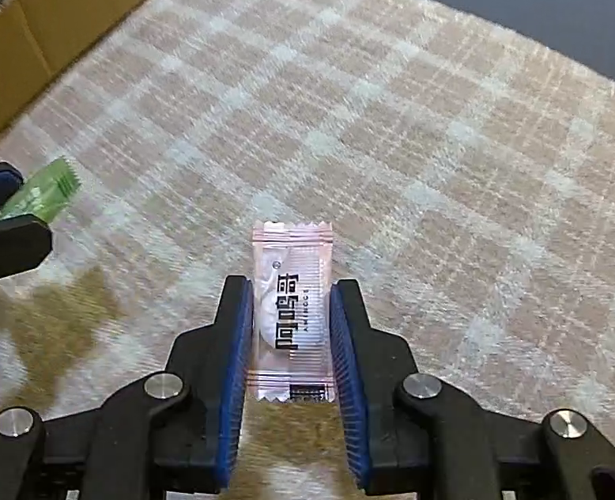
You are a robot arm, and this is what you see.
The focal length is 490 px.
When point (x=517, y=424) and point (x=8, y=255) are compared by distance to the camera, the closer is point (x=517, y=424).
The pink candy packet at (x=291, y=316) appears at a camera distance of 12.1 cm.
For point (x=613, y=89) versus the green packet at (x=44, y=193), the deeper object is point (x=613, y=89).
In camera coordinates, point (x=126, y=42) has a depth of 24.8 cm.
The estimated depth of point (x=482, y=216) from the camera is 18.5 cm.
